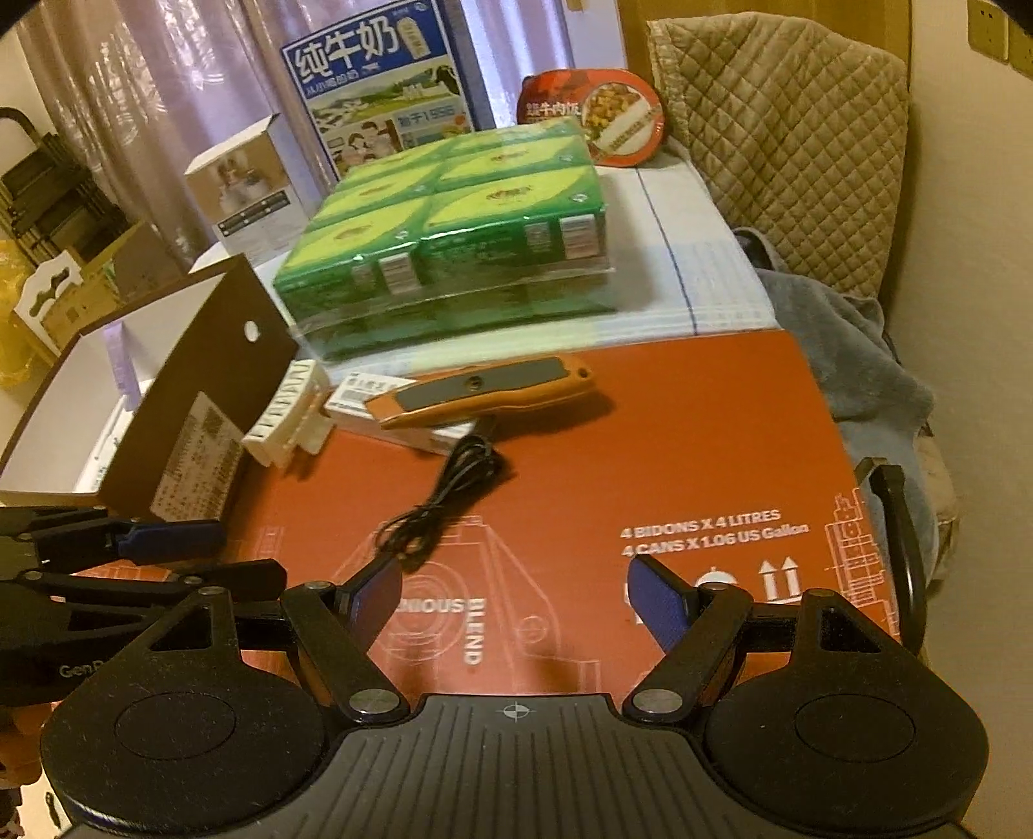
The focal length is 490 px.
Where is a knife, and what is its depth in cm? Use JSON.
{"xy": [536, 383], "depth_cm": 29.0}
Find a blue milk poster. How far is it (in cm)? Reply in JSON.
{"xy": [378, 80], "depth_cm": 46.0}
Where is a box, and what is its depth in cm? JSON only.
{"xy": [252, 184], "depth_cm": 50.0}
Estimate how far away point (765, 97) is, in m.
0.459
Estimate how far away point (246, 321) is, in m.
0.361
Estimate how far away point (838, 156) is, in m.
0.501
